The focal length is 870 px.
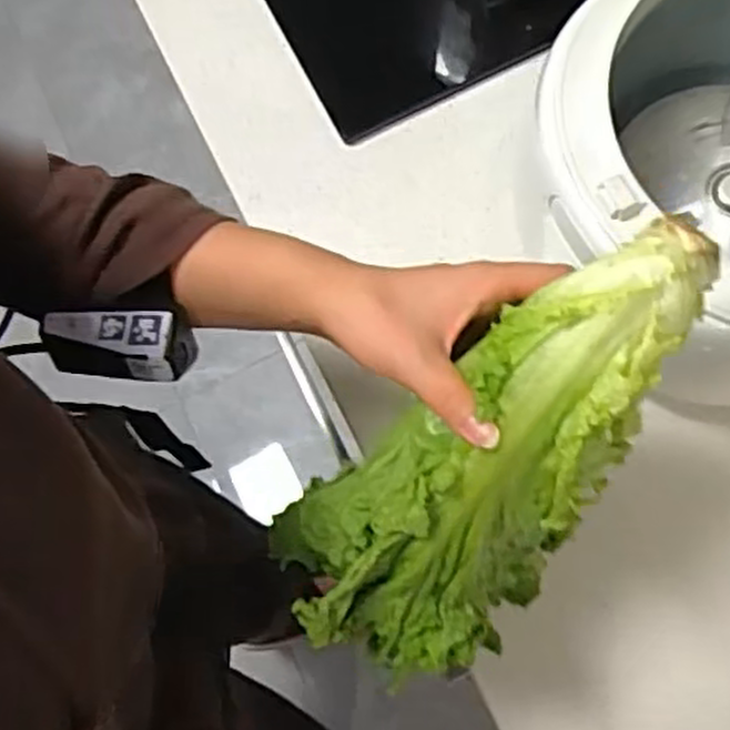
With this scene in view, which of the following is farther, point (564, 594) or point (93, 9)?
point (93, 9)

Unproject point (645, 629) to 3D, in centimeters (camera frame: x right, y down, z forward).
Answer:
(18.2, 17.2, 56.5)

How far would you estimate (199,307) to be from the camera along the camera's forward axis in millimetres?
424

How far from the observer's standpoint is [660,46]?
1.908 ft

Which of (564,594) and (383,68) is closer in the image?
(564,594)

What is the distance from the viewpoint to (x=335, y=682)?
1.30 m

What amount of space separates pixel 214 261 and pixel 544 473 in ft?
0.59

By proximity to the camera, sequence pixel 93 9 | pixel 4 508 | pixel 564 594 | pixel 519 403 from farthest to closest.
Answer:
pixel 93 9, pixel 564 594, pixel 519 403, pixel 4 508

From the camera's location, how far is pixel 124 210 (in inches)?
16.25

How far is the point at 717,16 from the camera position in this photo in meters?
0.56

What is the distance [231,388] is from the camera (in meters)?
1.48

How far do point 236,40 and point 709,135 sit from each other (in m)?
0.37

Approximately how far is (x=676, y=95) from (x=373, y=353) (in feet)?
1.16

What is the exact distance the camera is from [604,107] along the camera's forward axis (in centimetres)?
47.4

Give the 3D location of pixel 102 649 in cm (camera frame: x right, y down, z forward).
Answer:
(-9.0, 9.8, 30.0)

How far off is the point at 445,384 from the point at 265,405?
114.8 centimetres

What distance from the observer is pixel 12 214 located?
40.2 cm

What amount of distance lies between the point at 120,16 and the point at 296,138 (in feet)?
3.78

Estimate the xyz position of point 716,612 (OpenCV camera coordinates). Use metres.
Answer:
(0.229, 0.161, 0.564)

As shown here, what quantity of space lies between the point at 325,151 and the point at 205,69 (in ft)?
0.41

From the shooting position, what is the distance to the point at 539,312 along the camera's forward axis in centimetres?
34.7

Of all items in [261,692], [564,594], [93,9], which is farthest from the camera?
[93,9]

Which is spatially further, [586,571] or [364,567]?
[586,571]
